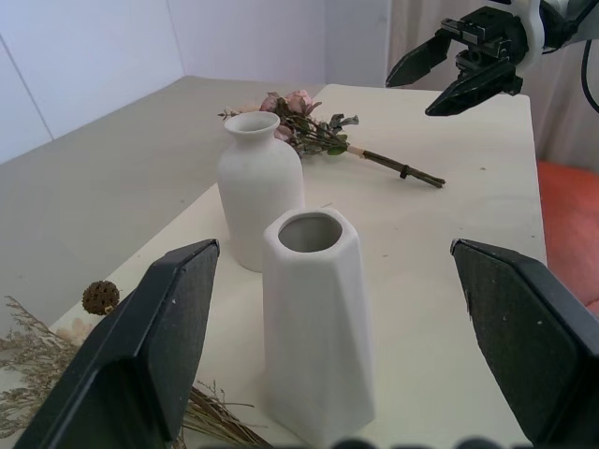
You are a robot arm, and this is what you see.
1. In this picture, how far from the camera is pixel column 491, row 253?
It's roughly 0.084 m from the lens.
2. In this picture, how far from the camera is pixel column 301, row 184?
It's roughly 0.335 m from the lens.
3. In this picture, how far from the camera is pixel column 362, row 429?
It's roughly 0.233 m from the lens.
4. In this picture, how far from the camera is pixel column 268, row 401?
It's roughly 0.252 m from the lens.
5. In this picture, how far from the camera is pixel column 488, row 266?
It's roughly 0.084 m from the lens.
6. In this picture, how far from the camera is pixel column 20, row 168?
It's roughly 0.590 m from the lens.
